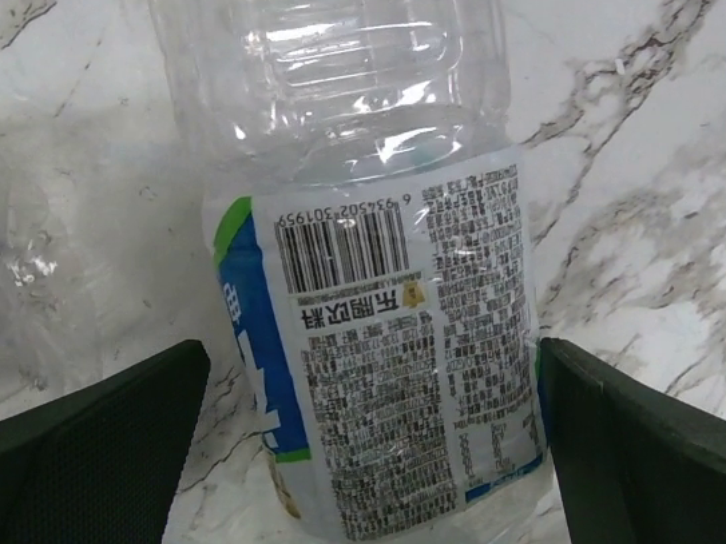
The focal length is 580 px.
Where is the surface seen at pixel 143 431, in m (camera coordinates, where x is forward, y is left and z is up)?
(0.116, 0.043, -0.031)

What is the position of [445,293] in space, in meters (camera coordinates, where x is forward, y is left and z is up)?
(0.104, -0.015, -0.004)

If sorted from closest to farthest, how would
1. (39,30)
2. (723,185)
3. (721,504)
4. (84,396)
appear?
1. (721,504)
2. (84,396)
3. (39,30)
4. (723,185)

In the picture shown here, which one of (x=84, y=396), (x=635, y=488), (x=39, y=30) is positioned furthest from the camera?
(x=39, y=30)

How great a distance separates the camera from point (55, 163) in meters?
0.145

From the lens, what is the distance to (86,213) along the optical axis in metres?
0.149

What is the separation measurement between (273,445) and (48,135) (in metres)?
0.093

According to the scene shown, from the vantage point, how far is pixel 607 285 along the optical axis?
0.189 meters

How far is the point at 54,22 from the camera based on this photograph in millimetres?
138

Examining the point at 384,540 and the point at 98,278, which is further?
the point at 98,278

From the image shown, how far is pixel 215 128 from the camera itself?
15.1 centimetres

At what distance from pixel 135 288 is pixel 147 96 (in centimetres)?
4.9

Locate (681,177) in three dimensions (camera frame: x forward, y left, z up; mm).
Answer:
(186, -106, 32)

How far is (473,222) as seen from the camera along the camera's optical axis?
4.05 inches

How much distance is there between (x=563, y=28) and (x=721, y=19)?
5.7cm

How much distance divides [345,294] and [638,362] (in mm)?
144

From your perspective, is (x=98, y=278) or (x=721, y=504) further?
(x=98, y=278)

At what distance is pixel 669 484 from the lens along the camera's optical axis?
0.248 ft

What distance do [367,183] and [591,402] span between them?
0.058 meters

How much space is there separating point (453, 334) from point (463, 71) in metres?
0.088

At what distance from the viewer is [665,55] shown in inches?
6.88

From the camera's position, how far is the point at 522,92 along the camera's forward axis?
6.58 inches

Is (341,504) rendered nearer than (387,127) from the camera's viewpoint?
Yes
